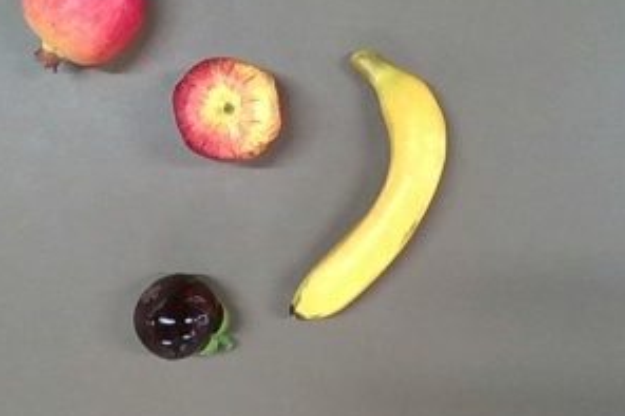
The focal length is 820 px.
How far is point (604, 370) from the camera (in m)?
0.595
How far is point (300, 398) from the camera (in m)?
0.616
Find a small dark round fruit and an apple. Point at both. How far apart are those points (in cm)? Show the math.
Small dark round fruit: pixel (178, 317), depth ~ 56.2 cm
Apple: pixel (229, 112), depth ~ 52.7 cm
Gap across the image ~ 13.8 cm
Depth gap = 56.2 - 52.7 = 3.5 cm
Distance = sqrt(gap across the image**2 + depth gap**2) = sqrt(13.8**2 + 3.5**2) = 14.2 cm
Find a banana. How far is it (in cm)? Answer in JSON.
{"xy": [417, 127], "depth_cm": 54.4}
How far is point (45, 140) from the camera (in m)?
0.603
